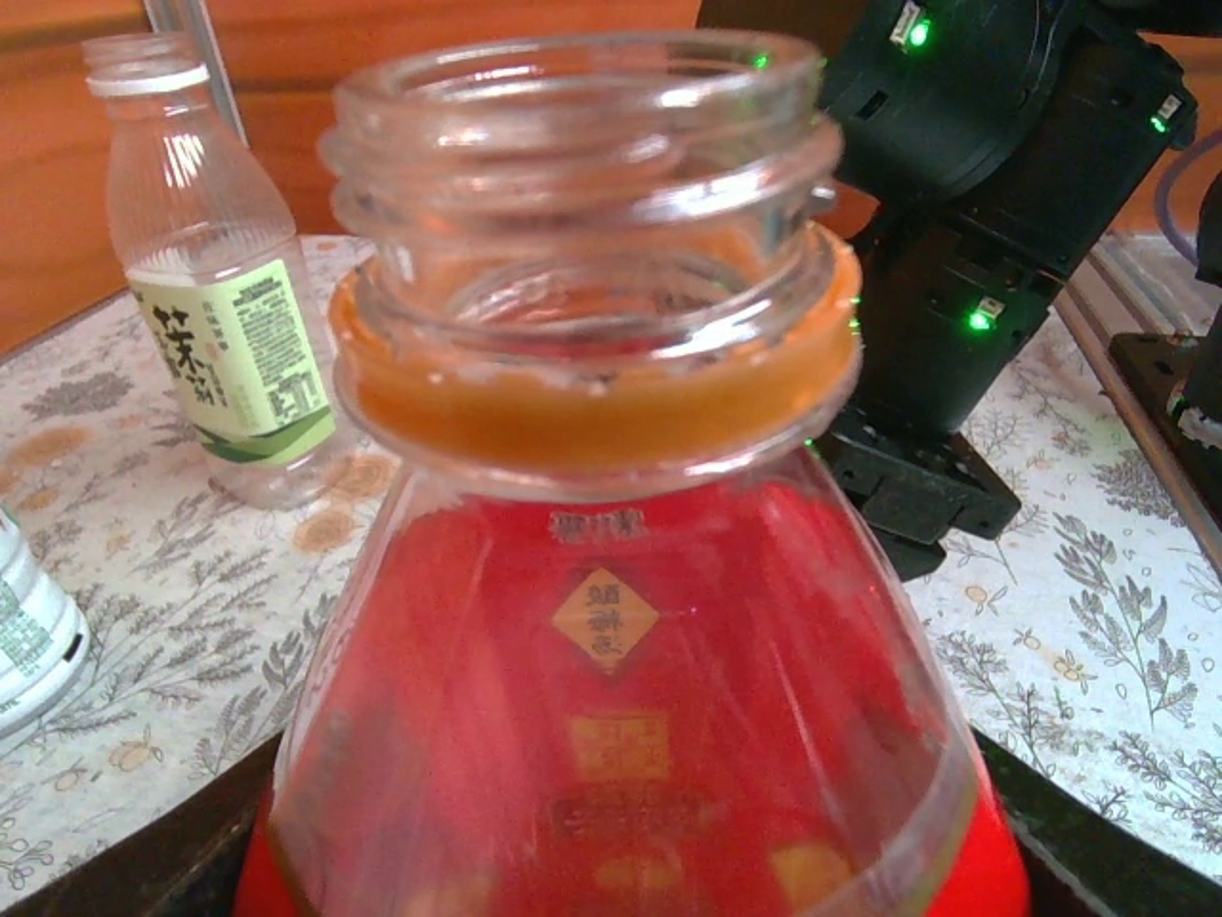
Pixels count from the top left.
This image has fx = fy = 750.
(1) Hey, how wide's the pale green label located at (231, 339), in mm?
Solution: ~61 millimetres.
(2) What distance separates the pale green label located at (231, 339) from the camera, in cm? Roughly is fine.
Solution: ~30 centimetres.
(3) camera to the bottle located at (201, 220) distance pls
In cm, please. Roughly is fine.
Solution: ~29 centimetres.
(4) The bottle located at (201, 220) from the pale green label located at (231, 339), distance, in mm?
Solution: ~47 millimetres.
